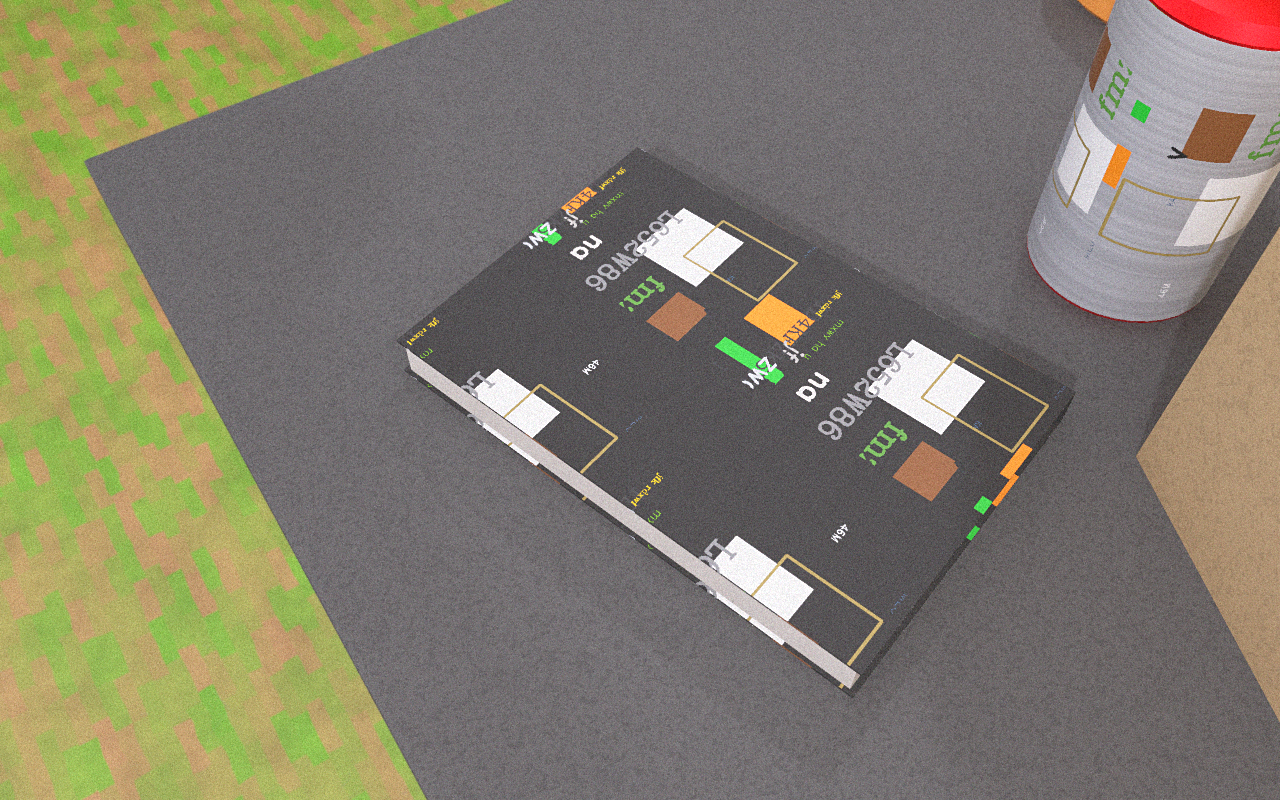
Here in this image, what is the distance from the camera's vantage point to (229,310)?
0.408m

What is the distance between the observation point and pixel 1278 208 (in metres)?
0.440

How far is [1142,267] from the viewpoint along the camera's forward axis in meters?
0.379

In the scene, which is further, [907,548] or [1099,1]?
[1099,1]

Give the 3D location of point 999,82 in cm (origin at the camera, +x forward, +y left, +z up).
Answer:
(48.6, -15.4, 13.6)

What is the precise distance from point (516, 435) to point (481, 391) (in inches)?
0.71

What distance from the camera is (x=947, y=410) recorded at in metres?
0.361

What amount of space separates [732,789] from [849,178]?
0.247 m

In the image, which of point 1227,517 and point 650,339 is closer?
point 1227,517

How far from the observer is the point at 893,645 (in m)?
0.331

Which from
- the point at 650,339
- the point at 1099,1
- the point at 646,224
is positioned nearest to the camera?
the point at 650,339

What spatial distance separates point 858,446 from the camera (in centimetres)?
35.3

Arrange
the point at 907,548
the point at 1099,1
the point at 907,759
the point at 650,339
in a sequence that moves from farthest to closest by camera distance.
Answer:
the point at 1099,1
the point at 650,339
the point at 907,548
the point at 907,759

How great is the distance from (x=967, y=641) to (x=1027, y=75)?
271 mm

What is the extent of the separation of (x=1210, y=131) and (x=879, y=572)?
161mm

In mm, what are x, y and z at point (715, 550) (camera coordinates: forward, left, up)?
(331, -22, -44)

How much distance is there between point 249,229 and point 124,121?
5.300ft

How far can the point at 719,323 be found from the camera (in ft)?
1.256

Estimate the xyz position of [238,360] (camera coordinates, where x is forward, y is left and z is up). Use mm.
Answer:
(395, 139, 14)

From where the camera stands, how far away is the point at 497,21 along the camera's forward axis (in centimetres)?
51.1

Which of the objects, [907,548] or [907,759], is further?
[907,548]

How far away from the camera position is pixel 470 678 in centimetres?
32.5

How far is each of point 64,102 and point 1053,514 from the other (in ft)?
6.336
